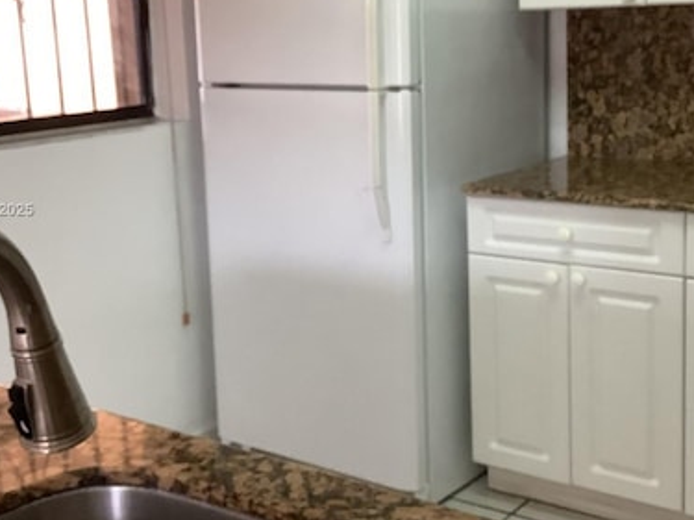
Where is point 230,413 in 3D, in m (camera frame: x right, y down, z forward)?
(-0.36, 0.47, 3.52)

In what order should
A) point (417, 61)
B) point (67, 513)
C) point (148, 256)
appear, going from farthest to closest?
point (148, 256), point (417, 61), point (67, 513)

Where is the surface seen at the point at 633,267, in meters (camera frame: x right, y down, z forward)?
(0.71, 0.02, 2.79)

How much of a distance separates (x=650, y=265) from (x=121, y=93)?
1667 mm

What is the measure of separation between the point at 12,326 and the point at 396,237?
2.15m

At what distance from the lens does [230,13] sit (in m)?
3.19

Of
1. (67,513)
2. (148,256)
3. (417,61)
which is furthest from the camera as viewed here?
(148,256)

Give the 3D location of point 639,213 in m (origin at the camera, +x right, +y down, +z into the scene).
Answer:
(0.72, -0.11, 2.75)

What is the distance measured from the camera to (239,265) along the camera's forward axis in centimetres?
337

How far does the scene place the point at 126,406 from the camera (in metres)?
3.43

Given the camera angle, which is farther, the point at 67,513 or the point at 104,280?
the point at 104,280

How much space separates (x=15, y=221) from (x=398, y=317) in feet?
3.47

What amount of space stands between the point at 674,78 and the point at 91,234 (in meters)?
1.74

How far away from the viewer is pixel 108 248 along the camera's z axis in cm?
330

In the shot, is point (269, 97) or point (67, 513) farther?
point (269, 97)

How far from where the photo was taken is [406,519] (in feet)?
3.81

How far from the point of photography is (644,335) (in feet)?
9.21

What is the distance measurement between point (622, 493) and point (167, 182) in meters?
1.60

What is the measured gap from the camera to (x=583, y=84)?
3399mm

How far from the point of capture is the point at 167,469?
130cm

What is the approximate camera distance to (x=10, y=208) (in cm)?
304

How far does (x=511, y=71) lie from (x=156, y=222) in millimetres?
1154
